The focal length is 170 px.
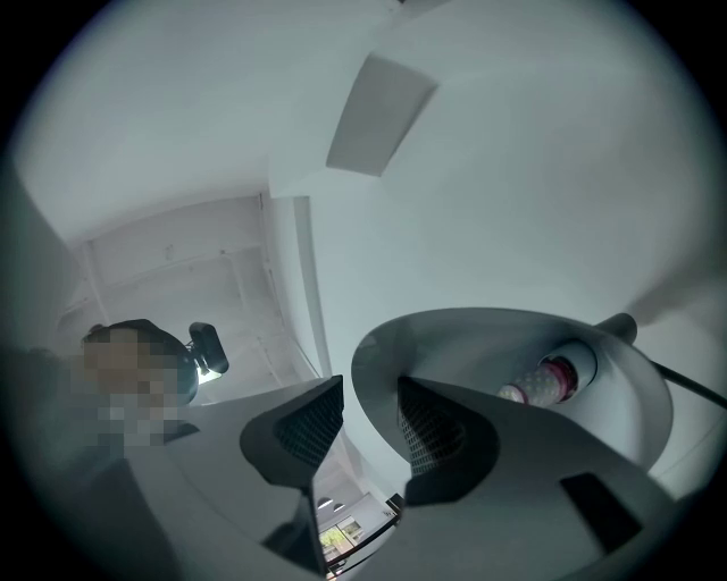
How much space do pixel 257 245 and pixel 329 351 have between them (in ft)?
3.832

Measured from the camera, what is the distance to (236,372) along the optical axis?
1.679 meters

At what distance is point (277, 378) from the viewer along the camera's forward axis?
82.23 inches

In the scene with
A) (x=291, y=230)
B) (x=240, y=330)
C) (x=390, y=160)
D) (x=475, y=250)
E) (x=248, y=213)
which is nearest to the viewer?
(x=475, y=250)

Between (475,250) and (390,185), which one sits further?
(390,185)

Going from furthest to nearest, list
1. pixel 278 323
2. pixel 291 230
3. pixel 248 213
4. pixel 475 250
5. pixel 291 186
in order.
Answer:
pixel 278 323
pixel 248 213
pixel 291 230
pixel 291 186
pixel 475 250

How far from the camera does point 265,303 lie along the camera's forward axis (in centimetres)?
163.8

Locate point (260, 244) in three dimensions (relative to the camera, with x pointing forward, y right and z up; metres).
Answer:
(1.377, -0.985, 0.444)

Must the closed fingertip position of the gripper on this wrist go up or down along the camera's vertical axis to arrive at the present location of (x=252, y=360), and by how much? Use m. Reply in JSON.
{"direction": "down", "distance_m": 0.753}

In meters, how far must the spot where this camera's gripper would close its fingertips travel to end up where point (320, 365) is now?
1.084

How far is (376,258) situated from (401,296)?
0.120 metres

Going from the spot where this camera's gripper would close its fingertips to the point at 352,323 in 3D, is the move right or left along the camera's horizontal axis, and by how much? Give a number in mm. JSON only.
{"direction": "left", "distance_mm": 56}

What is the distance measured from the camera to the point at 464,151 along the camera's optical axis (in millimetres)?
204

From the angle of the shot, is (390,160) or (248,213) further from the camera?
(248,213)

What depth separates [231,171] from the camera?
0.587m

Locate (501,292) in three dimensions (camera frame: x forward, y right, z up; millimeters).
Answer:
(229, 206, 2)

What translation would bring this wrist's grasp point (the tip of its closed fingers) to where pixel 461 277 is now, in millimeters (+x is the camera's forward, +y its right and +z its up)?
(171, 168, 81)

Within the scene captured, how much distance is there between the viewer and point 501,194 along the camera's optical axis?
0.620 feet

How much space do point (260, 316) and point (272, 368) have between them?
2.628ft

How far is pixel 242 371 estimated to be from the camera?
5.658ft

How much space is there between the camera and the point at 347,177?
342 millimetres

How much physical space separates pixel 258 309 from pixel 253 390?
132.4cm

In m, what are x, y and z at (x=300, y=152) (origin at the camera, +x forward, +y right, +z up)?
(0.309, -0.155, 0.319)

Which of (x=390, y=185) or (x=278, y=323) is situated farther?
(x=278, y=323)

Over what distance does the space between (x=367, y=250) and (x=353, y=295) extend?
0.600 feet

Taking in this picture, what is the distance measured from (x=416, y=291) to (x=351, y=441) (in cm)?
191.0

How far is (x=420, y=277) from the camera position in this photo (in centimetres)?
34.8
